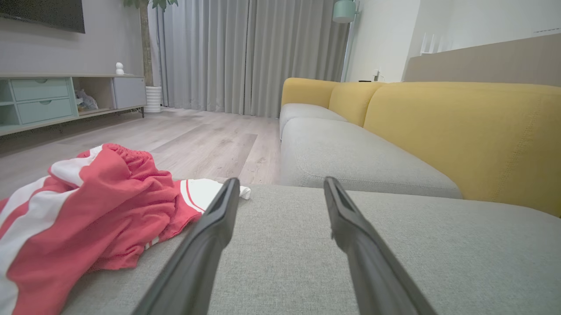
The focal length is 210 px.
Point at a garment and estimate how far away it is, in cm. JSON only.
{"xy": [88, 215], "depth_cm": 19.6}
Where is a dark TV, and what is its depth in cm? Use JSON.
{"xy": [57, 13], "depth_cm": 163.7}
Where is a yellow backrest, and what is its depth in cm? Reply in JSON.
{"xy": [480, 128], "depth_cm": 68.2}
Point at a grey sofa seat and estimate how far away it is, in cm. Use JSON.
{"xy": [330, 148], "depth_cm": 82.6}
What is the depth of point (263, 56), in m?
3.372
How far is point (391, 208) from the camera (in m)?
0.398
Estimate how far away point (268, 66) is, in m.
3.423
